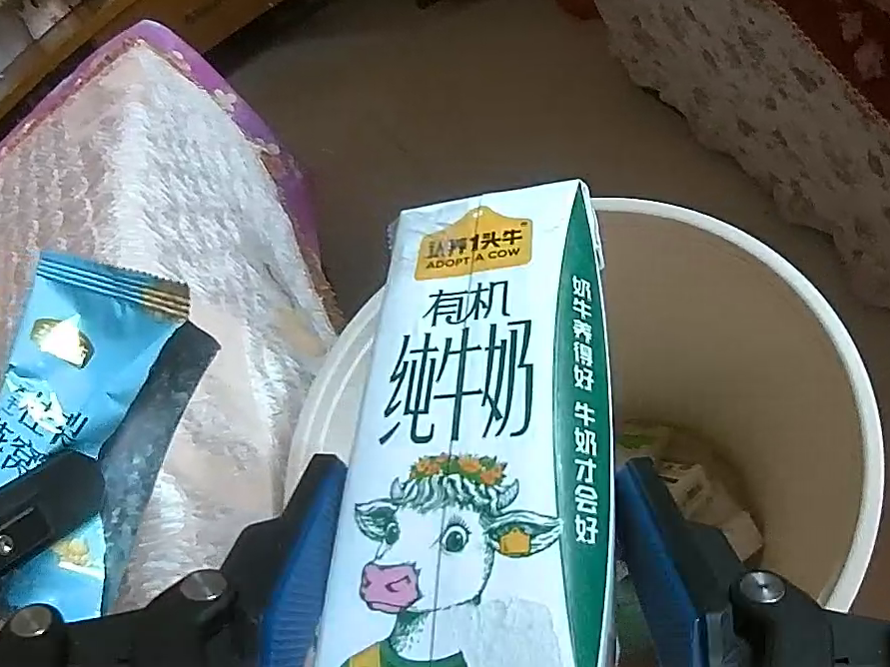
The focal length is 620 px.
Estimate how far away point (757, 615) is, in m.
0.067
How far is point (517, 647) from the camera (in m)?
0.081
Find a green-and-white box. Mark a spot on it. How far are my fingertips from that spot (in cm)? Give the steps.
Where the fingertips would meet: at (479, 473), depth ≈ 12.9 cm
Green-and-white box: at (472, 562), depth ≈ 9.1 cm
Forward = object depth - fingertip depth = 9.1 - 12.9 = -3.8 cm
Right of the fingertips ≈ -0.1 cm
Down from the fingertips ≈ 0.4 cm
Total distance = sqrt(forward^2 + right^2 + down^2) = sqrt((-3.8)^2 + (-0.1)^2 + 0.4^2) = 3.8 cm
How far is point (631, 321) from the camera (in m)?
0.344
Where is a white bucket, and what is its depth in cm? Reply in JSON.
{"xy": [727, 346], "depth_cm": 30.8}
